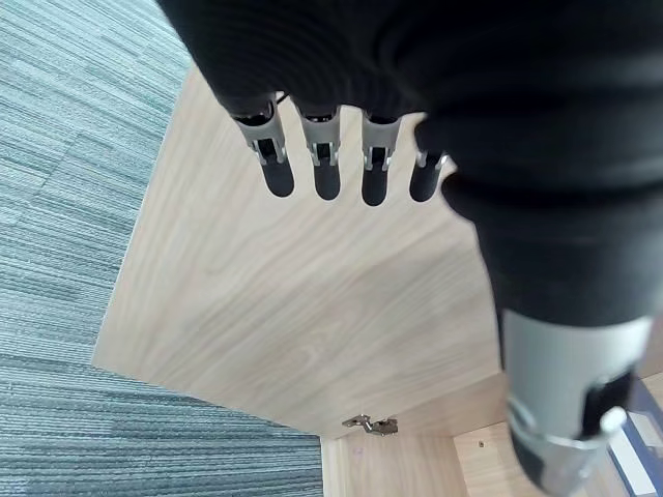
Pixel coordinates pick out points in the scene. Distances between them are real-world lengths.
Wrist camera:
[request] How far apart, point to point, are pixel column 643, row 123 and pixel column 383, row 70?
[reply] 0.040 m
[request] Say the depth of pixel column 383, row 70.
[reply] 0.060 m
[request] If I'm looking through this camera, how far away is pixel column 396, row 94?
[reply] 0.074 m
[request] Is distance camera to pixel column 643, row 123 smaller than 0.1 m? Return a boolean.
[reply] True
